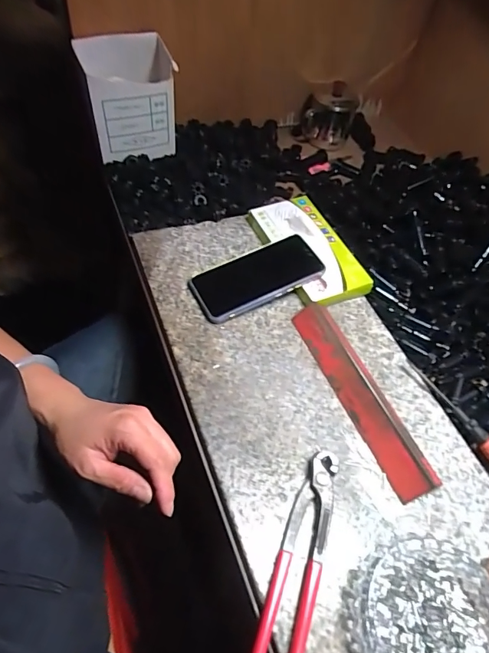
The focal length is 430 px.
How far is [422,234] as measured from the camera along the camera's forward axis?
0.60 meters

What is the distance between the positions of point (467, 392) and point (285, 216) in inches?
12.62

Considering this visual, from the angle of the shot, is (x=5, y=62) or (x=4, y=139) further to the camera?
(x=4, y=139)

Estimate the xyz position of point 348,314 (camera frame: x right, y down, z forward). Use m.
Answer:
(0.131, -0.015, 0.547)

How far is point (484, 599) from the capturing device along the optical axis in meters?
0.36

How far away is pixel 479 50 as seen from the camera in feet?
2.33

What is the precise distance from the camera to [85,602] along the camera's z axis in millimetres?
398

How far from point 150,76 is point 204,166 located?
144 millimetres

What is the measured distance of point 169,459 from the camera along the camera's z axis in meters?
0.36

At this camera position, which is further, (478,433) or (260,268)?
(260,268)

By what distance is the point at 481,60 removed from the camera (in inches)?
28.32

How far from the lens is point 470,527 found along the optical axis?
1.342ft

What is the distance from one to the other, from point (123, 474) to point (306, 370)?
230 mm

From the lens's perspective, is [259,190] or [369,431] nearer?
[369,431]

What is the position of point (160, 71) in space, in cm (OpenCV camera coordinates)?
(-11.4, -34.6, 59.1)

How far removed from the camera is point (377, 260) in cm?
59.6

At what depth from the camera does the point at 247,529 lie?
384 millimetres

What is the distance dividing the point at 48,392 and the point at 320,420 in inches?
10.47

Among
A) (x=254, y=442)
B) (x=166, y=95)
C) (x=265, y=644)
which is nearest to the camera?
(x=265, y=644)

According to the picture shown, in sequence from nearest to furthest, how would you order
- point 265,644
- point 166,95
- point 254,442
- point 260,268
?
1. point 265,644
2. point 254,442
3. point 260,268
4. point 166,95

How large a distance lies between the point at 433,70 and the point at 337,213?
0.39 metres

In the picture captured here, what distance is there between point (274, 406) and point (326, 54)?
76.8 cm

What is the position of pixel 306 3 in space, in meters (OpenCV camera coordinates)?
(0.105, -0.543, 0.730)
